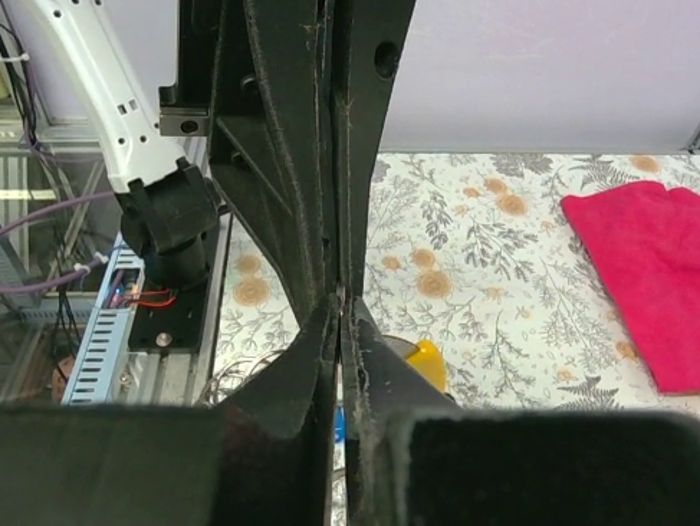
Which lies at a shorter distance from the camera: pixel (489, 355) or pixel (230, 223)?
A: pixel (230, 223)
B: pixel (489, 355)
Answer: B: pixel (489, 355)
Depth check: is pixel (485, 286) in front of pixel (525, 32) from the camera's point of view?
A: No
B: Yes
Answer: B: Yes
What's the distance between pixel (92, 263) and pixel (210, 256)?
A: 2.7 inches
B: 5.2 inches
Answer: B: 5.2 inches
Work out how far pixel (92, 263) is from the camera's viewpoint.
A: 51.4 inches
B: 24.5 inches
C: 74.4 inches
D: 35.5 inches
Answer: B: 24.5 inches
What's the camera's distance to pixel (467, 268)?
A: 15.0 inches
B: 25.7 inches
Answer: B: 25.7 inches
